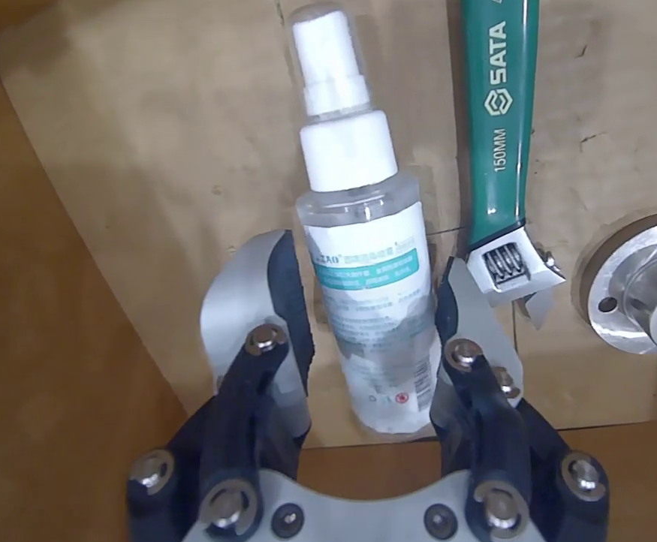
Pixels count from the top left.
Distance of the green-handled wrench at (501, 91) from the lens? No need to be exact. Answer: About 0.09 meters from the camera.
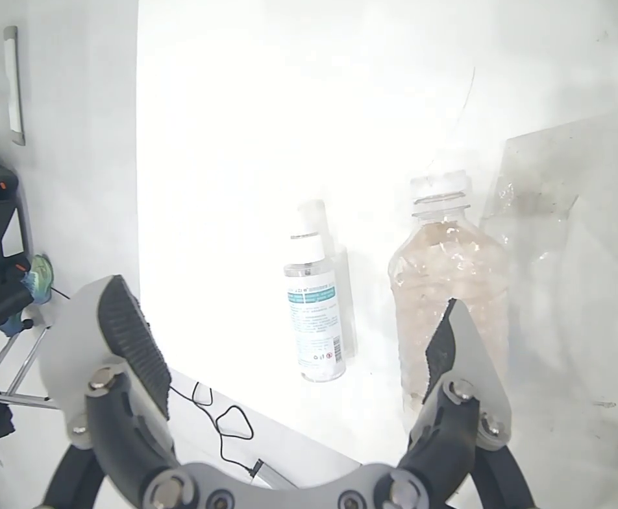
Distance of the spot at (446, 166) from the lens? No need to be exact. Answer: About 0.21 meters from the camera.
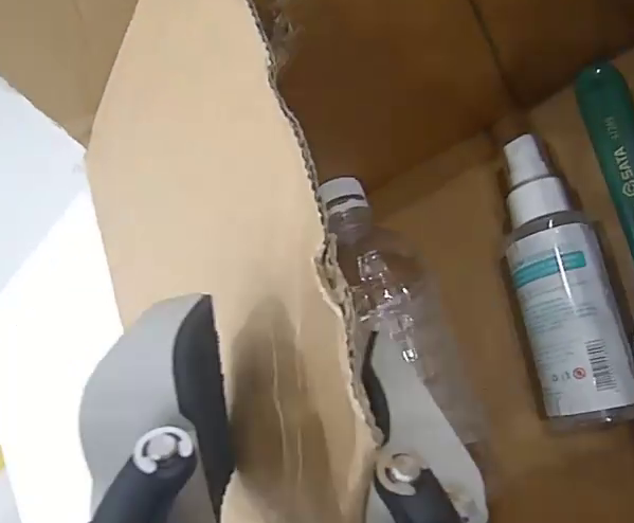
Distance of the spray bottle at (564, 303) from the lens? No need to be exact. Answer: About 0.22 meters from the camera.
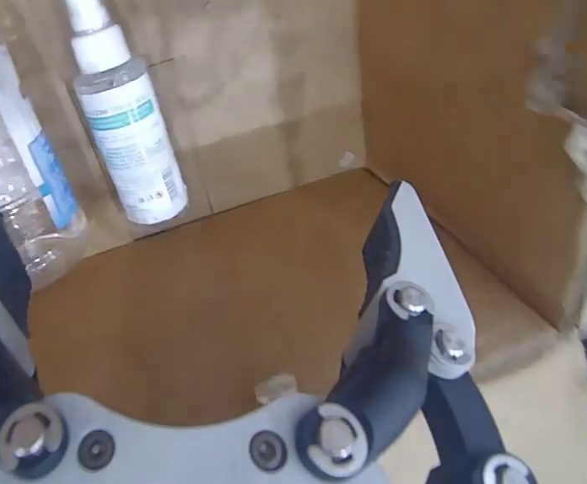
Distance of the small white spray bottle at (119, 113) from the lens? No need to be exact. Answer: About 0.17 meters from the camera.
